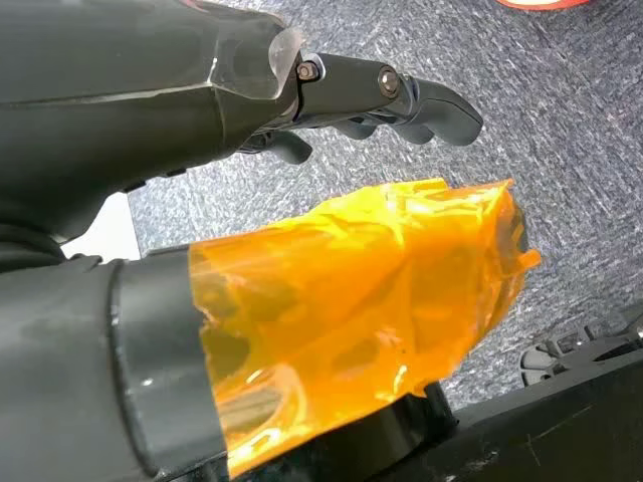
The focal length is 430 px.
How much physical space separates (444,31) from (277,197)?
0.526 meters

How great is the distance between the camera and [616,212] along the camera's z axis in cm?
54.8

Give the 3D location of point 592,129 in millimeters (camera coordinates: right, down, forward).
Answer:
(378, -156, 571)

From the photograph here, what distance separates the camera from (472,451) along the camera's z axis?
110 mm

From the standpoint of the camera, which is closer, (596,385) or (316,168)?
(596,385)

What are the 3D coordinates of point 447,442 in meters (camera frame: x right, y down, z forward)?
(0.034, 0.054, 0.113)

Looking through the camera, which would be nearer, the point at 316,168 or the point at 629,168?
the point at 629,168

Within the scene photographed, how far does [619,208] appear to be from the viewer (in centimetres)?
54.5

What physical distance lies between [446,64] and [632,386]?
718 mm

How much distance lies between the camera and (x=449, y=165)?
732 millimetres

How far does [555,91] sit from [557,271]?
265 millimetres

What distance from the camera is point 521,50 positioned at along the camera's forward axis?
645mm

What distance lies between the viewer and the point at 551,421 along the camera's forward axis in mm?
119

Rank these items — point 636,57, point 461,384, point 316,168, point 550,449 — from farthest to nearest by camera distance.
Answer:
point 316,168, point 461,384, point 636,57, point 550,449

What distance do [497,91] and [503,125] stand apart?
5.7cm

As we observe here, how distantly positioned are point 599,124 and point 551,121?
2.60 inches

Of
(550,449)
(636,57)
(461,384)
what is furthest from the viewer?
(461,384)

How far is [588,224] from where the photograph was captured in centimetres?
57.3

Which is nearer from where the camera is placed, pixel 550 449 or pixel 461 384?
pixel 550 449

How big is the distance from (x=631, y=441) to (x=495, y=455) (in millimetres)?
50

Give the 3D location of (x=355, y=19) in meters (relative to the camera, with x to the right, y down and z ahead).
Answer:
(0.072, -0.466, 0.901)

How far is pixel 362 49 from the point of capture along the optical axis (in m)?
0.887

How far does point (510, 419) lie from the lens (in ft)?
0.388
